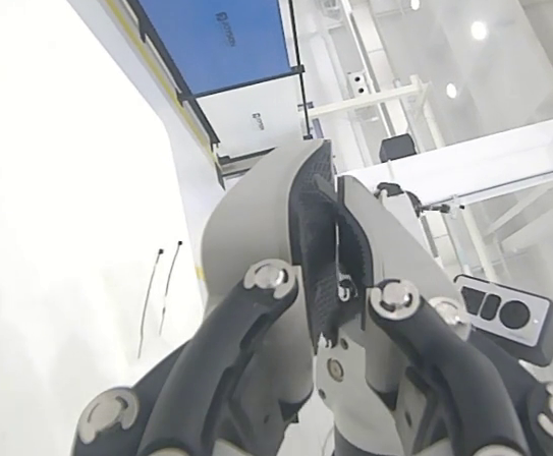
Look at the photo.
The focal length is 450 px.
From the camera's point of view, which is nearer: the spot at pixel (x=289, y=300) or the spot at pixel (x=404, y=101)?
spot at pixel (x=289, y=300)
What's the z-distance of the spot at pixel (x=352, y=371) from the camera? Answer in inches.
8.9
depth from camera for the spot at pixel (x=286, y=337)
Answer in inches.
3.9
